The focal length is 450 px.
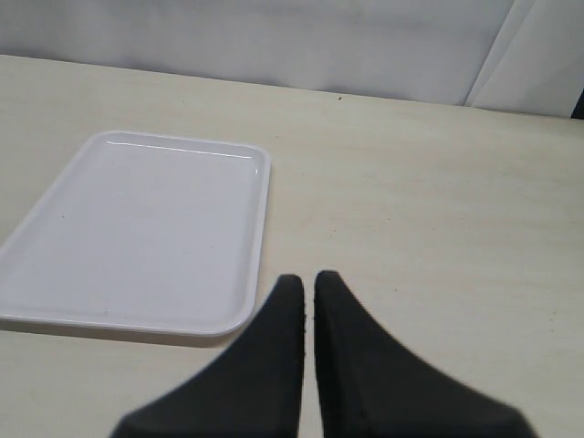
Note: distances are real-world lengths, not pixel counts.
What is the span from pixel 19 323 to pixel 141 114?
12.54 inches

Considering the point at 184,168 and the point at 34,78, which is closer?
the point at 184,168

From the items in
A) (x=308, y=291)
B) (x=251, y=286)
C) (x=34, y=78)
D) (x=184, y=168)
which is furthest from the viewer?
(x=34, y=78)

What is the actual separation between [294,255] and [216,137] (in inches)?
8.39

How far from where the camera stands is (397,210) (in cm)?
45.7

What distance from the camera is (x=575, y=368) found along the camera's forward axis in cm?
32.6

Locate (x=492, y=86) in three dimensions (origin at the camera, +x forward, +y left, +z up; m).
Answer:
(0.653, -0.290, 0.164)

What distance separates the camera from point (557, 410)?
0.974ft

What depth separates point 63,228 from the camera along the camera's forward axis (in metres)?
0.379

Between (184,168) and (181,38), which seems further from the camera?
(181,38)

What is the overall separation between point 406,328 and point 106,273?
0.231 m

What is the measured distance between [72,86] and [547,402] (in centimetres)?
61.9

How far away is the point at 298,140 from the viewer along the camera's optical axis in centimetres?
55.2

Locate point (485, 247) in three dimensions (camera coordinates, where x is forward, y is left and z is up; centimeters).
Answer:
(42.5, -18.3, -4.4)

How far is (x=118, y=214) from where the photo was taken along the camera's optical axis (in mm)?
400

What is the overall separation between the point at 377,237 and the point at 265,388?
0.363 metres

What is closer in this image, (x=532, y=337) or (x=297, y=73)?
(x=532, y=337)

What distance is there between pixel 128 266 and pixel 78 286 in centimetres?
3.7

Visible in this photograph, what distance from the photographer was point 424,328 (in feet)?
1.110

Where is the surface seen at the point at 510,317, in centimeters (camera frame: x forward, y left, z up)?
(35.8, -17.3, -9.2)

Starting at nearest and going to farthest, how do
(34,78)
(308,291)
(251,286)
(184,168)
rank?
(308,291) → (251,286) → (184,168) → (34,78)

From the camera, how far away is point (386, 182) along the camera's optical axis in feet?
1.628

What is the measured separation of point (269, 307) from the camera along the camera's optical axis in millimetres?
95
